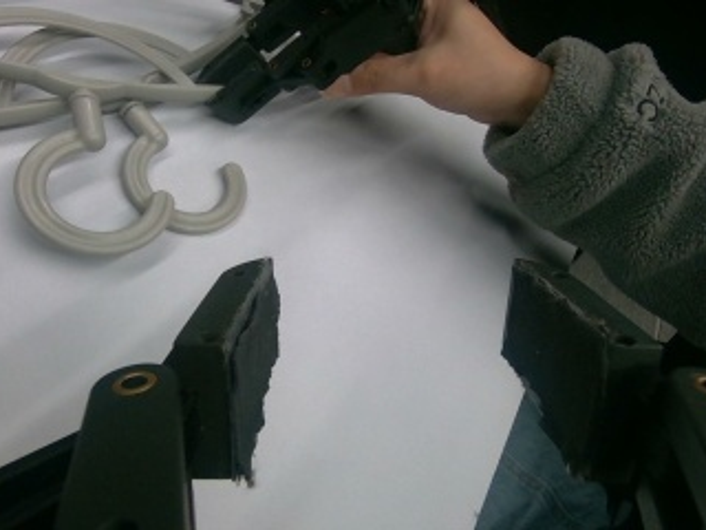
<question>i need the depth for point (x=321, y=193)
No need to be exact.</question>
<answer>31 centimeters</answer>
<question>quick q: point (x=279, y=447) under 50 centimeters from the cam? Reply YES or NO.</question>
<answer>YES</answer>
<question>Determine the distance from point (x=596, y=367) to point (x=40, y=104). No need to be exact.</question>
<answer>26 centimeters</answer>
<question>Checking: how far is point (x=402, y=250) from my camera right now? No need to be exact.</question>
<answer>32 centimeters</answer>
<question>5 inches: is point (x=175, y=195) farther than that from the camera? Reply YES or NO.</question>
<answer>YES</answer>
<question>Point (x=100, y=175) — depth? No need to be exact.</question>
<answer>24 centimeters</answer>
